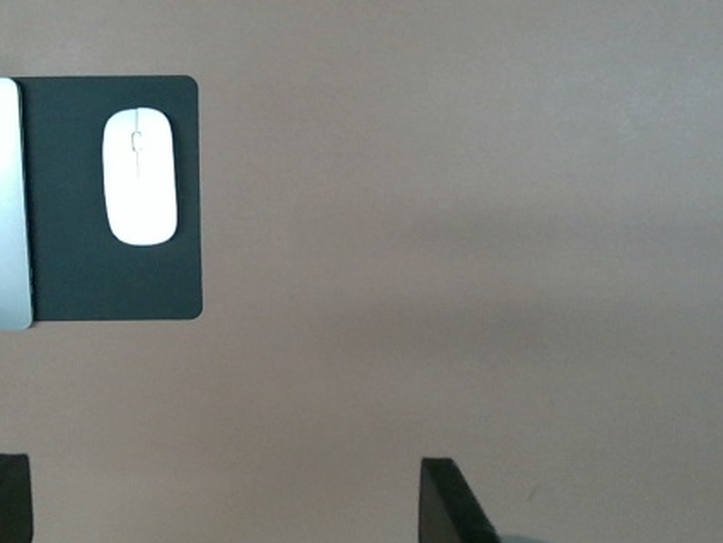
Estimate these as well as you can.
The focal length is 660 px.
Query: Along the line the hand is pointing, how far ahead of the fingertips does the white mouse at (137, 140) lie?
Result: 392 mm
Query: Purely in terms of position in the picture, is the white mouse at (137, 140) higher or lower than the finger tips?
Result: higher
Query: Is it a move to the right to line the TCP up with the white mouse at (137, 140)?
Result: nope
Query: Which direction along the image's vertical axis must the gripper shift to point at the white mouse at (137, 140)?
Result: up
